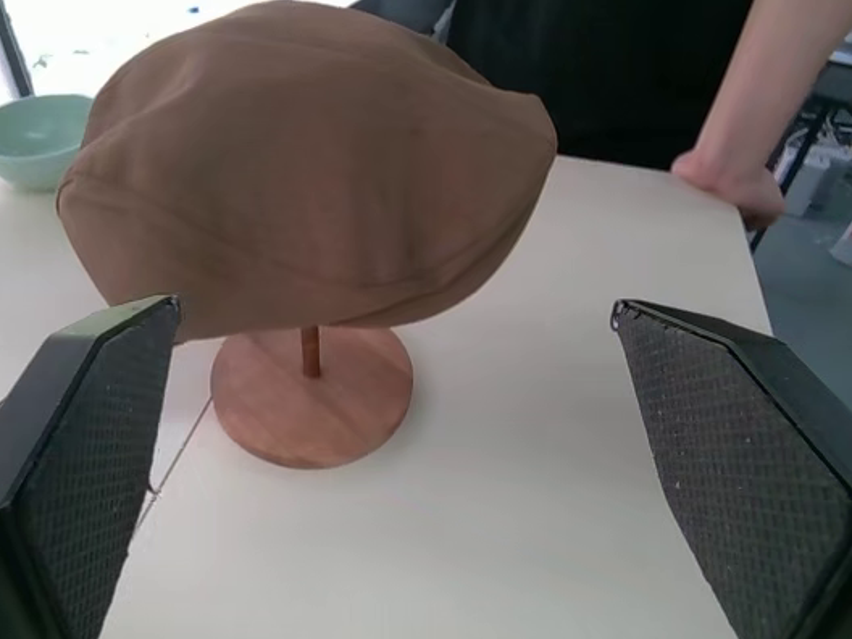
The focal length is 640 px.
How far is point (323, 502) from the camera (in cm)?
37.3
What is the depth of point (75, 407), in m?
0.07
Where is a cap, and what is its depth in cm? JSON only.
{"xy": [309, 171], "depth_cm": 25.4}
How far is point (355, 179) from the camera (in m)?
0.26
